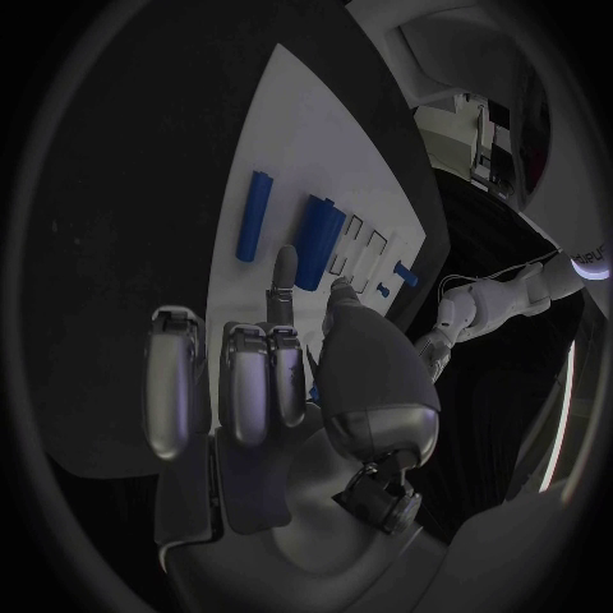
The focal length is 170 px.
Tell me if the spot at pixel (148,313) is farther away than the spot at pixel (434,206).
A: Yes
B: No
B
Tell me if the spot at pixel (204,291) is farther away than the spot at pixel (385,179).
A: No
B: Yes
A
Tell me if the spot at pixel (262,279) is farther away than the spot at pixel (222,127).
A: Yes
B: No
A
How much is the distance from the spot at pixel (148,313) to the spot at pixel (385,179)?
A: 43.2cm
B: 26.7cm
B
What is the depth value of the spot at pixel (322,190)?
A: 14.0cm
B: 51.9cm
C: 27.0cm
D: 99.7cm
A
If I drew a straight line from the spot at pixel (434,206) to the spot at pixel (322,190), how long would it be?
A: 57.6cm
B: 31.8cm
B
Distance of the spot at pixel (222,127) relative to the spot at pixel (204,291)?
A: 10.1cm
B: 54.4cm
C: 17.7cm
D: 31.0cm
A
